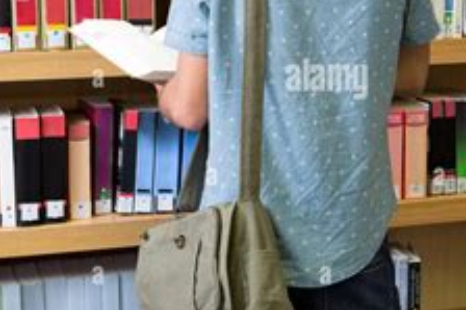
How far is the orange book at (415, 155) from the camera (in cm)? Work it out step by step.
Edges: (416, 101), (415, 198)
True span ≈ 22.6 cm
Span in the image = √((416 − 415)² + (198 − 101)²) = 97 px
Focal length ≈ 1160 px
Depth = focal length × true span ÷ span in the image = 1160 × 22.6 ÷ 97 = 270.3 cm
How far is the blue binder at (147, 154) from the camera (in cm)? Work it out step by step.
Edges: (148, 107), (143, 213)
True span ≈ 22.8 cm
Span in the image = √((148 − 143)² + (213 − 107)²) = 106 px
Depth = focal length × true span ÷ span in the image = 1160 × 22.8 ÷ 106 = 249.5 cm
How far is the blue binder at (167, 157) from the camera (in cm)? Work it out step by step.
Edges: (163, 115), (159, 212)
True span ≈ 21.1 cm
Span in the image = √((163 − 159)² + (212 − 115)²) = 97 px
Depth = focal length × true span ÷ span in the image = 1160 × 21.1 ÷ 97 = 252.3 cm
